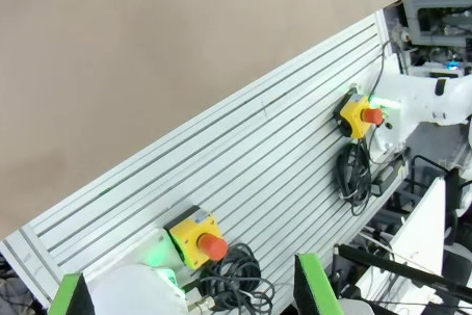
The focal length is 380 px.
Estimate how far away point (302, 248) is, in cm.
88.3
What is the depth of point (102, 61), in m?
0.394
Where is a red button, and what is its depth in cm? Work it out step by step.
Position in the image: (213, 245)
Endpoints: (200, 235), (225, 255)
Size in the image = sqrt((225 - 200)^2 + (255 - 235)^2) = 32 px
True size ≈ 5.1 cm
Distance from the camera = focal length * true size / size in the image = 380 * 5.1 / 32 = 60.6 cm
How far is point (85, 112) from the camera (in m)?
0.396
